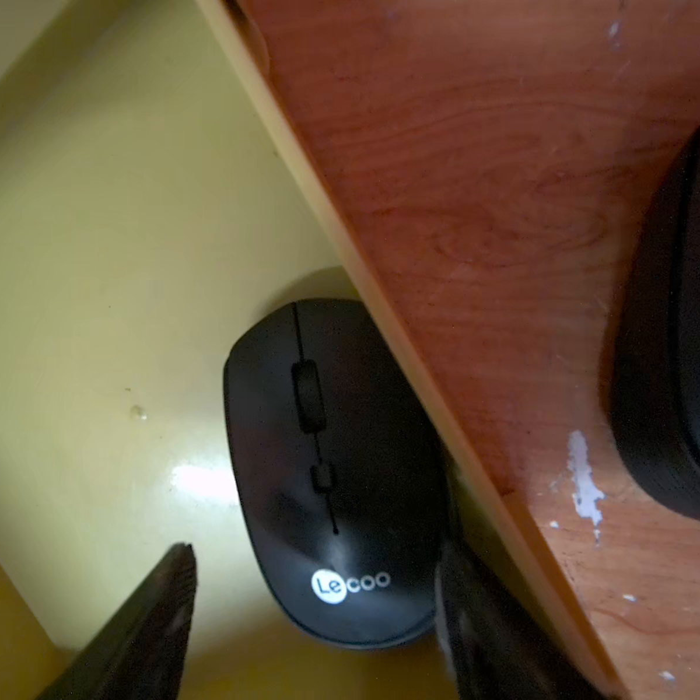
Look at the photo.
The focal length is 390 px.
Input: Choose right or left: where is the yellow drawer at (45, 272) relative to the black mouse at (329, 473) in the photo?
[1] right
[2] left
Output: [2] left
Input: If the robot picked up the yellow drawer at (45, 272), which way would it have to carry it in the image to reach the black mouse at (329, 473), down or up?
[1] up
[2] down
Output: [2] down
